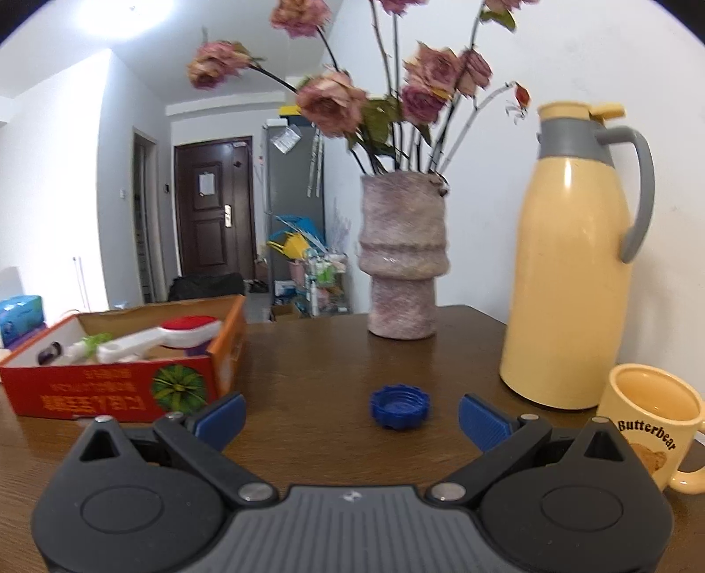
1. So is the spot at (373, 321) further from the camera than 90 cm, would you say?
no
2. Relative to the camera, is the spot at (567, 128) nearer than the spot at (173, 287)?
yes
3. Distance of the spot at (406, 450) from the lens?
The camera is separated from the spot at (406, 450) by 25.1 cm.
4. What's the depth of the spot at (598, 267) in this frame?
From the lens, the spot at (598, 267) is about 23.2 cm away.
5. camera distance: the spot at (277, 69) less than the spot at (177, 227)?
yes
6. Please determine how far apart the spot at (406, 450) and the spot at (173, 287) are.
The segment joining the spot at (406, 450) and the spot at (173, 287) has a length of 172.7 cm.
